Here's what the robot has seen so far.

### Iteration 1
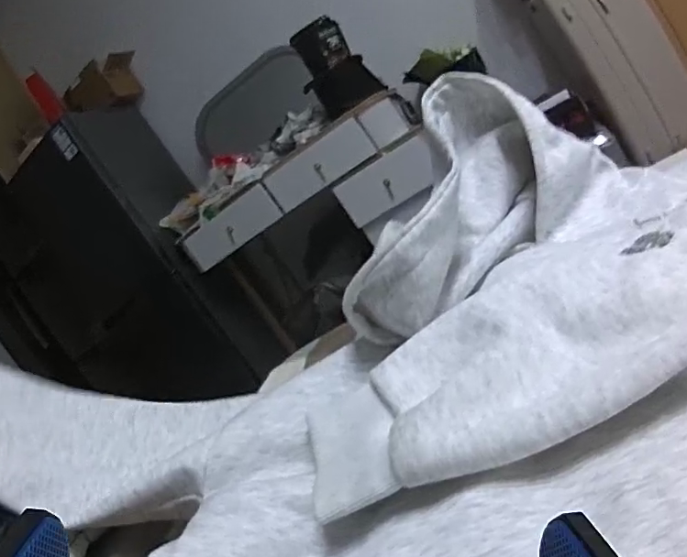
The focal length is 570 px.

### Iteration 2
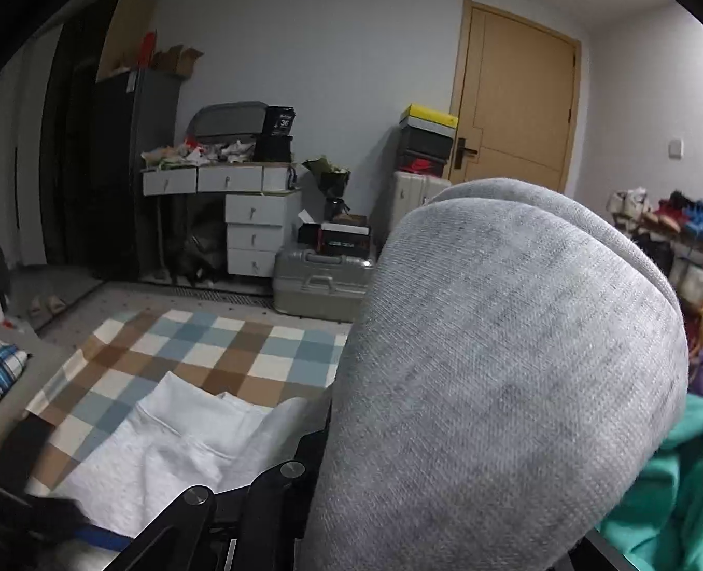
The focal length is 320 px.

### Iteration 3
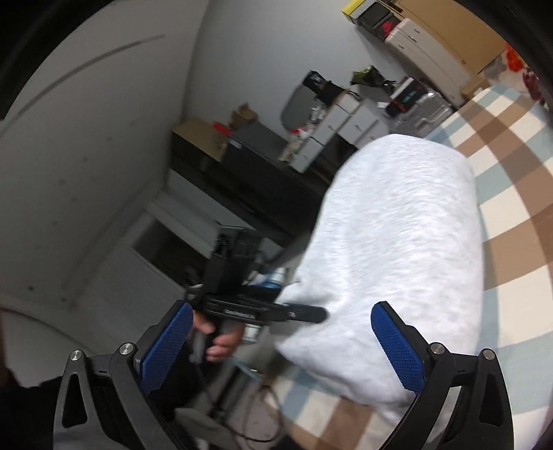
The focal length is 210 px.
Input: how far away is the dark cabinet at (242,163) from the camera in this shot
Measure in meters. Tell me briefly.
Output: Roughly 2.12 meters.
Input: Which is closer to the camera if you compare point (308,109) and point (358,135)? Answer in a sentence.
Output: Point (358,135) is the nearer one.
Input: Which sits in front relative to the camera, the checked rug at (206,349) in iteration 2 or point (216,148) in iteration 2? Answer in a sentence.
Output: The checked rug at (206,349) in iteration 2 is closer to the camera.
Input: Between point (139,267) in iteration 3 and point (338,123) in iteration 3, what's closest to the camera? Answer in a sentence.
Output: Point (338,123) in iteration 3 is closest.
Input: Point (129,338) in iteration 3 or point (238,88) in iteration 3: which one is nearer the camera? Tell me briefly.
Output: Going with point (238,88) in iteration 3.
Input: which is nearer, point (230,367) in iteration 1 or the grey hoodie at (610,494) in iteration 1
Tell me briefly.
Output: Looks like the grey hoodie at (610,494) in iteration 1.
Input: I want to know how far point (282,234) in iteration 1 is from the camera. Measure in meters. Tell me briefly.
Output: 2.31 meters.
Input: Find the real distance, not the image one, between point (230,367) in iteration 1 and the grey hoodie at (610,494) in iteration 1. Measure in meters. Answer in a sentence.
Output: That's roughly 1.98 meters.
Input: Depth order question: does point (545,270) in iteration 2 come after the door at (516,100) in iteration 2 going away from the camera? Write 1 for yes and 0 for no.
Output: 0
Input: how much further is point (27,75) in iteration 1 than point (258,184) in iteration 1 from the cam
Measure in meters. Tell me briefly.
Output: Around 0.57 meters deeper.
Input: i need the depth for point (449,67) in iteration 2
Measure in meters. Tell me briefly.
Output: Depth: 1.62 meters.
